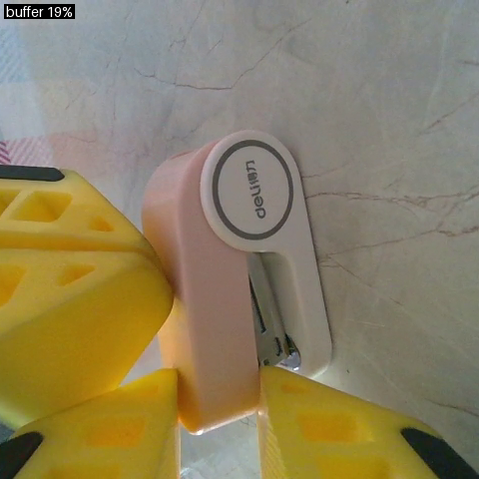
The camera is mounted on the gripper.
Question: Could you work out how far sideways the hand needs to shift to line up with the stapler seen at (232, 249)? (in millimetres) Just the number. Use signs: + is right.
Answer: 3

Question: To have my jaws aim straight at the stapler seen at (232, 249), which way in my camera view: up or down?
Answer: up

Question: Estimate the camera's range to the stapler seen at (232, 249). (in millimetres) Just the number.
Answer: 81

